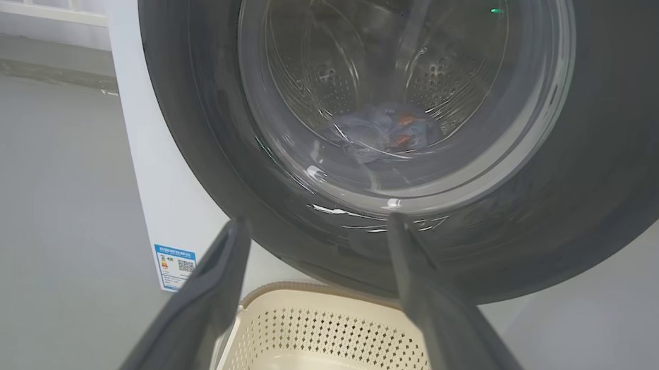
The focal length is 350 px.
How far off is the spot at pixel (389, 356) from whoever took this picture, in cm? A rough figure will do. About 55 cm.
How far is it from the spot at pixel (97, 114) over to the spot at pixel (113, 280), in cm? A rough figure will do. About 64 cm.
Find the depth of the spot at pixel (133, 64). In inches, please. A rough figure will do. About 14 in.
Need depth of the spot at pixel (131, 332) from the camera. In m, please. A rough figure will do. About 0.54 m.
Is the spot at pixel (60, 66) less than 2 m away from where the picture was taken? Yes.
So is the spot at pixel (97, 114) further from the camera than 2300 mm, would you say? No.
